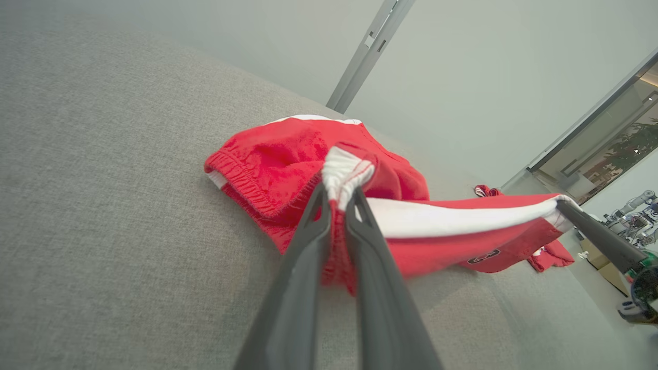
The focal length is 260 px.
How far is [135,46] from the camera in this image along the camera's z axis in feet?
0.988

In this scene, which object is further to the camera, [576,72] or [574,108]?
[574,108]

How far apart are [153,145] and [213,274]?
0.120 metres

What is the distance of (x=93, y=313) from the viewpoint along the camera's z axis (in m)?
0.126

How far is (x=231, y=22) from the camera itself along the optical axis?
23.95 inches

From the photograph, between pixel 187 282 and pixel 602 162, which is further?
pixel 602 162

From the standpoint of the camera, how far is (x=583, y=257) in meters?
2.097

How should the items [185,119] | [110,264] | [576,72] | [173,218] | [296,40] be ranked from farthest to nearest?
[576,72], [296,40], [185,119], [173,218], [110,264]

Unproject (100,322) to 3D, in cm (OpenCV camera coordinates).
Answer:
(-11.7, 7.1, 12.6)

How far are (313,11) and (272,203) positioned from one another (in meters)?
0.629

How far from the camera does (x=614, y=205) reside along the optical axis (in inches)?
116.58

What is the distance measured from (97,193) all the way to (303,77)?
0.662 metres

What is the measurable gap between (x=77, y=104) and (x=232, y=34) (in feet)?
1.773

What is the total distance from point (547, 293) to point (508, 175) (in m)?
1.016

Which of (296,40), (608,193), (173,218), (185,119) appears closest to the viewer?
(173,218)

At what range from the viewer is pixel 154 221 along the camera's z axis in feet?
0.550

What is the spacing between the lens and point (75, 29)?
10.55 inches

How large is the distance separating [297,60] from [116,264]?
2.242ft

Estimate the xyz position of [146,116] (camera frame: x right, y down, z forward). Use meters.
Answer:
(-0.164, -0.062, 0.223)

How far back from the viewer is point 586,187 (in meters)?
3.970

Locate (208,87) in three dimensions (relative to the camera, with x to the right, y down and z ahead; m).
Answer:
(-0.148, -0.120, 0.306)

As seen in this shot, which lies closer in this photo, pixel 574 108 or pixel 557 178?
pixel 574 108

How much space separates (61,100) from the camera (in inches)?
7.54
